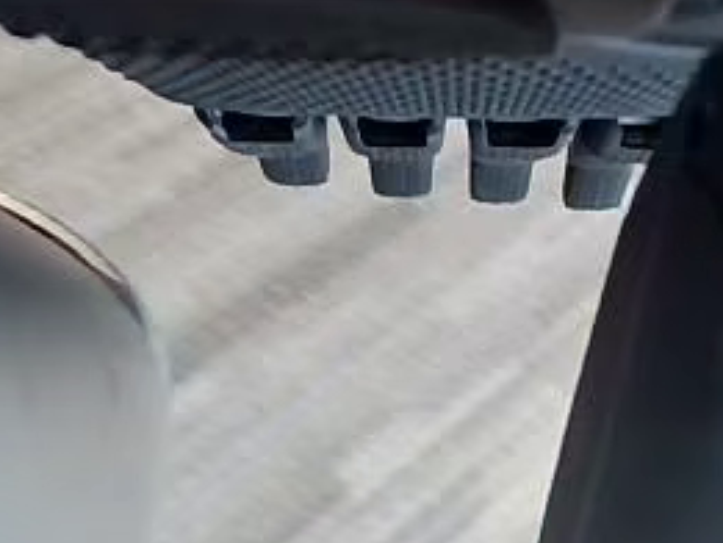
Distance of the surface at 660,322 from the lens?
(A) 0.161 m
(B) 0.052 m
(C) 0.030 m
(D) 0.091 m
B
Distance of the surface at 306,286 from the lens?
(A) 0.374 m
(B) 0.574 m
B
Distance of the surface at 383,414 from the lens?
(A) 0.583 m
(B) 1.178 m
A
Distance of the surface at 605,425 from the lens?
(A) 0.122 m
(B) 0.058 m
B
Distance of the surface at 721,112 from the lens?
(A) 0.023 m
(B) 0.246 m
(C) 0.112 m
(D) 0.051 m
D
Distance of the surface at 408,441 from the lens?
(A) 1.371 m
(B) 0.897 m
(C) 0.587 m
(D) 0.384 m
C
